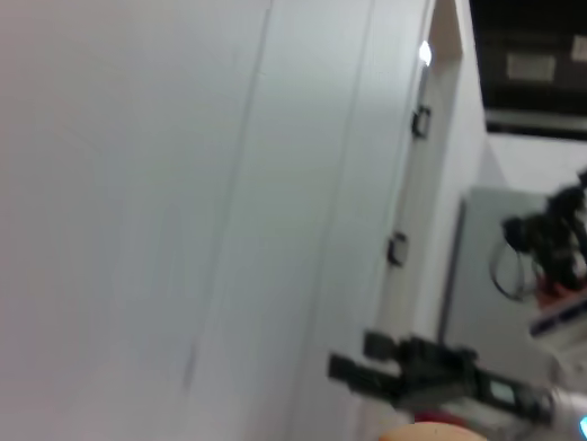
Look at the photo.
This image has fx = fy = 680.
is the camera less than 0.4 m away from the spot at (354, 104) No.
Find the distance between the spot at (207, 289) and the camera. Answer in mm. 486 mm.
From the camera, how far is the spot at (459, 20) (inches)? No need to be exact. 42 in.
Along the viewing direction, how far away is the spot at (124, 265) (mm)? 391 mm.
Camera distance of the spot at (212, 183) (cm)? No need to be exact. 47 cm.
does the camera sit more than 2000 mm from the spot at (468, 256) No.
